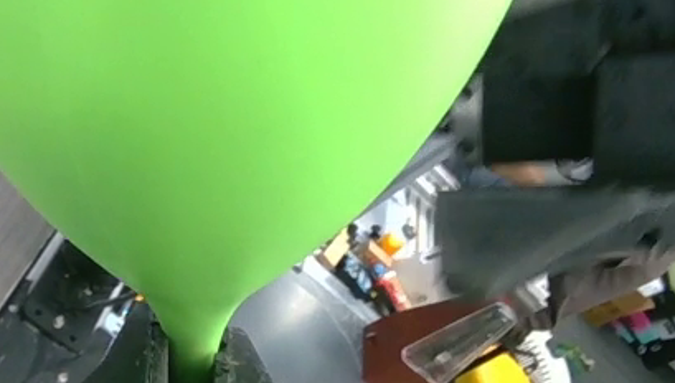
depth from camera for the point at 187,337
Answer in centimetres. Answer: Depth: 10.9 centimetres.
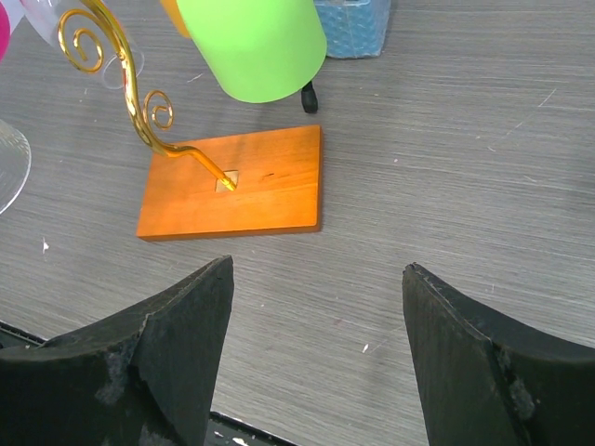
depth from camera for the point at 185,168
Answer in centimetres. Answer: Depth: 47.9 centimetres.
